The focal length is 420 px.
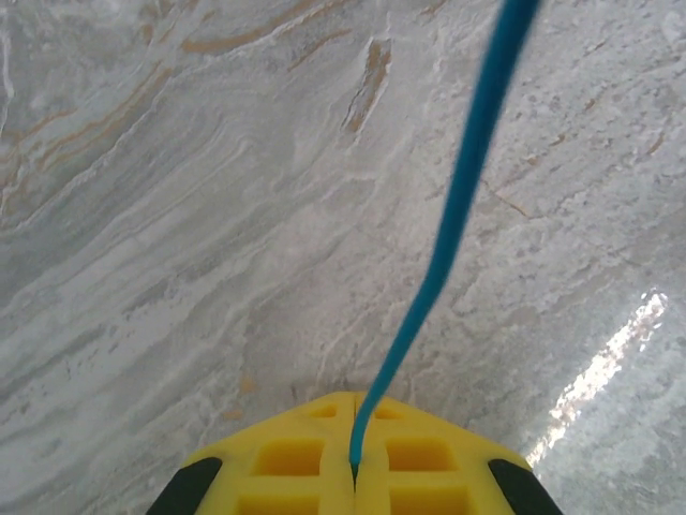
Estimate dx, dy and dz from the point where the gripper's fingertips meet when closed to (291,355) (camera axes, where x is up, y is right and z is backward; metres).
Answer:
(0.012, -0.015, -0.005)

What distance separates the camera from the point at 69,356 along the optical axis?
0.342 ft

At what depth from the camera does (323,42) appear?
4.08 inches

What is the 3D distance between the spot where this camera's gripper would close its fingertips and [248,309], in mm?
35

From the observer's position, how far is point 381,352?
0.314ft

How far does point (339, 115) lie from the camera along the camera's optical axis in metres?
0.102

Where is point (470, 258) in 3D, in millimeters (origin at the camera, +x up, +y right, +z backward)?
(0, 28, -95)

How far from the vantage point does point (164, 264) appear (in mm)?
103

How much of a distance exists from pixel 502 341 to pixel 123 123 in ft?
0.353

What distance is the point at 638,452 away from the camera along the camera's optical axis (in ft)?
0.288

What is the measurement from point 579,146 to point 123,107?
0.112m

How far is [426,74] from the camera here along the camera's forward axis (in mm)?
100

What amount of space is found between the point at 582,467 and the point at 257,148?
103 millimetres

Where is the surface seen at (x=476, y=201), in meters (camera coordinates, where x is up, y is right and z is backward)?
(0.013, 0.029, -0.096)

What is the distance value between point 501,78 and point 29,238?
0.125 metres

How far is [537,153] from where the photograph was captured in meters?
0.095

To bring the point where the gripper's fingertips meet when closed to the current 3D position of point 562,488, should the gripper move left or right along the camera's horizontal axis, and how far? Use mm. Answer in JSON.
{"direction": "right", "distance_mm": 44}

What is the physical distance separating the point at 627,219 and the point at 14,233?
15.0 centimetres

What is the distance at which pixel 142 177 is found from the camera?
0.106 metres

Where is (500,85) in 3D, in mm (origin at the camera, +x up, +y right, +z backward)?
(40, 35, -97)

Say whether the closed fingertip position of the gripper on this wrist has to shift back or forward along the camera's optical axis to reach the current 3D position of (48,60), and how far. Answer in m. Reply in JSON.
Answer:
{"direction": "forward", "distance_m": 0.019}

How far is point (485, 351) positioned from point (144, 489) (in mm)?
87
